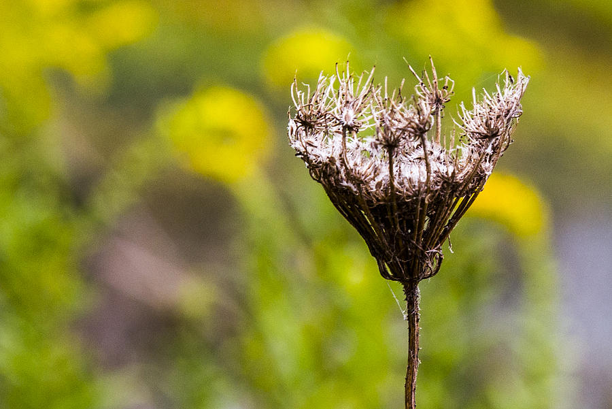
If I'm looking through this camera, how far away is the yellow blurred flower at x=219, y=133? Reply in plain English.
Answer:
It's 295 mm away.
What does the yellow blurred flower at x=219, y=133 measure across? Reply in plain English.
Answer:
It's about 38 mm across.
Tell me if the brown plant debris at x=400, y=159 would slide into a 60 mm opening without touching the sides. Yes or no?
Answer:
yes
Along the viewing direction, how far away is the brown plant debris at x=400, y=159? Reply in plain English.
Answer:
Approximately 137 mm.
